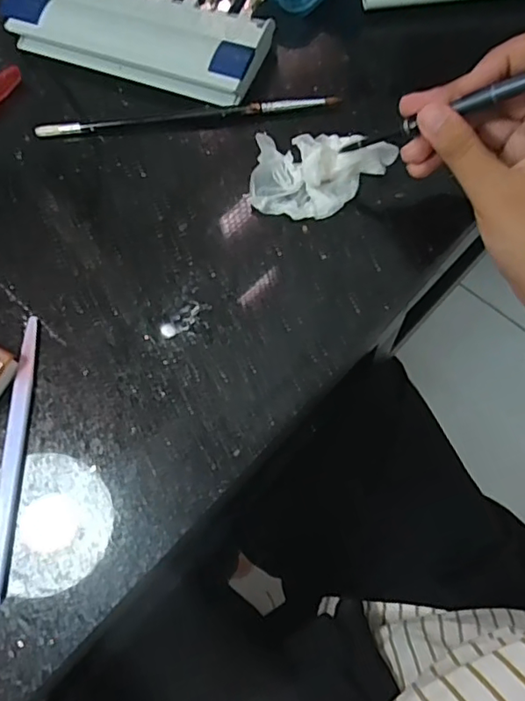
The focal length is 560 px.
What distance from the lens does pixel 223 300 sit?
11.83 inches

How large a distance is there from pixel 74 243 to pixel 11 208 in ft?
0.157

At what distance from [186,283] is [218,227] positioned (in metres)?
0.037

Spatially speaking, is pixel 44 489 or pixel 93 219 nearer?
pixel 44 489

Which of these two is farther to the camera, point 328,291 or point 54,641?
point 328,291

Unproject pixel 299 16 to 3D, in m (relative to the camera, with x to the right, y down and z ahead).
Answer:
(0.026, -0.230, 0.386)

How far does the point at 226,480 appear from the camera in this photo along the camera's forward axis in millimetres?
268

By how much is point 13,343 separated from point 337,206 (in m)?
0.190

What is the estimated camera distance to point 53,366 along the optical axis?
294 mm

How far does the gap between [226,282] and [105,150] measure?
120 millimetres

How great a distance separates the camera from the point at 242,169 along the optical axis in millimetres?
327

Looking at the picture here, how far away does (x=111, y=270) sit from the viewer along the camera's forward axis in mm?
312

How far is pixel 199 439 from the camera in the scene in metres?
0.276

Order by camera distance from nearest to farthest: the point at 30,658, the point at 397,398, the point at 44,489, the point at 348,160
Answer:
the point at 30,658
the point at 44,489
the point at 348,160
the point at 397,398

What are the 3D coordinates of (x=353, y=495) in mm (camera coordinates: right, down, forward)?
(71, 113, 439)

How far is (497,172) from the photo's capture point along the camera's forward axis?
253mm

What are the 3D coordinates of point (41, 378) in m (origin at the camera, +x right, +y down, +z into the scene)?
(-0.115, 0.014, 0.292)

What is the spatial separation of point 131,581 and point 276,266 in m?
0.173

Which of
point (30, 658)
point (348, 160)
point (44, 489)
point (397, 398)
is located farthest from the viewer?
point (397, 398)

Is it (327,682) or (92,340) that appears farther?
(327,682)

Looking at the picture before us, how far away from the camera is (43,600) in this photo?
254 millimetres

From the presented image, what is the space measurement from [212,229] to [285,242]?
0.042 m

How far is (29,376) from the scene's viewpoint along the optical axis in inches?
11.47
